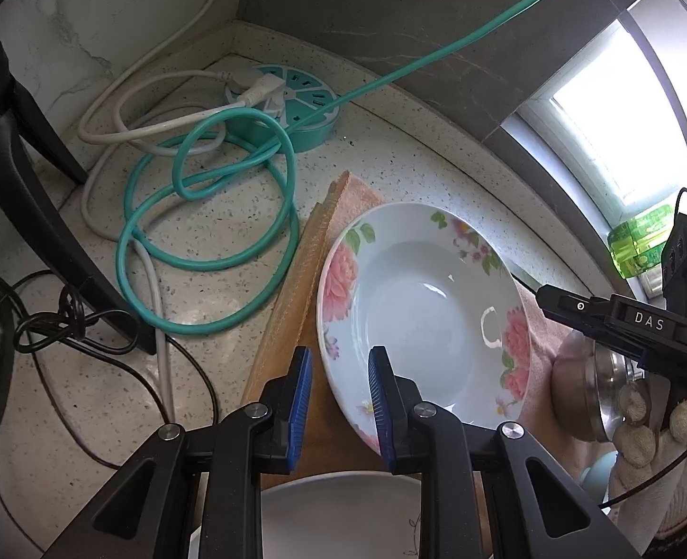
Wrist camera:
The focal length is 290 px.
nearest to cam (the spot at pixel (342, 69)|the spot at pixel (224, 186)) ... spot at pixel (224, 186)
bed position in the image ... not found
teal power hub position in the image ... (294, 102)
